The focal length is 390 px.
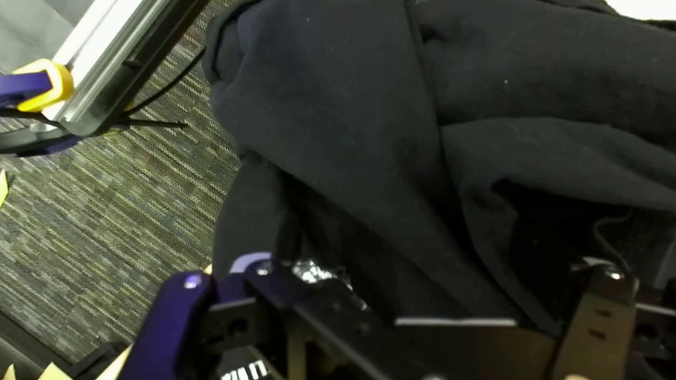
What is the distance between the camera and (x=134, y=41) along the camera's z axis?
29.8cm

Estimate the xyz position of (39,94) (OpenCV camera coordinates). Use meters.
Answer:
(-0.214, -0.068, 0.277)

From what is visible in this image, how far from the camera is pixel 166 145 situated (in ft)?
4.186

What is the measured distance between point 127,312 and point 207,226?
0.444 meters

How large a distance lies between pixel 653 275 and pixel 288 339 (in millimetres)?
174

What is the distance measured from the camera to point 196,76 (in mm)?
1241

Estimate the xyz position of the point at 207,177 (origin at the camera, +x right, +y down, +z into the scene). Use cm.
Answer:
(-43.0, -4.3, 127.6)

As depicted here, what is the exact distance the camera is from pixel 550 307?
5.26 inches

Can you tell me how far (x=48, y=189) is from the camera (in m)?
1.338

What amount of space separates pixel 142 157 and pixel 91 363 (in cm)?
70.7

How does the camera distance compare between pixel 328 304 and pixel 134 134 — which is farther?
pixel 134 134

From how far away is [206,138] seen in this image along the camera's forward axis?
126.0 centimetres

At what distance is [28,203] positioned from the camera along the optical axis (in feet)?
4.438

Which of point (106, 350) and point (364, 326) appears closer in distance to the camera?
point (364, 326)

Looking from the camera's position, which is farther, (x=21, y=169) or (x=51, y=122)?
(x=21, y=169)

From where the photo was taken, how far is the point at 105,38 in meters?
0.283

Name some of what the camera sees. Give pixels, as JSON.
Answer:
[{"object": "dark cloth", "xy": [338, 105]}]

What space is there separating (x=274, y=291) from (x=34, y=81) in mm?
276
